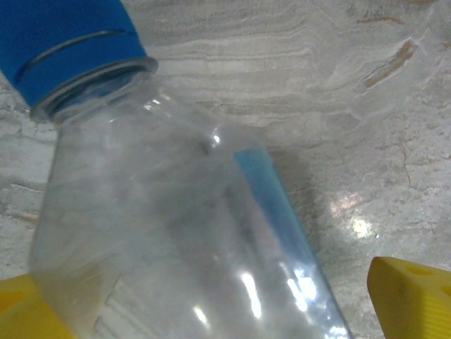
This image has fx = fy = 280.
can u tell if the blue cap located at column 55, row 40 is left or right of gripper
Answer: left
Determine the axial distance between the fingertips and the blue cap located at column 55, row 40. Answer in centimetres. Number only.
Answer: 1
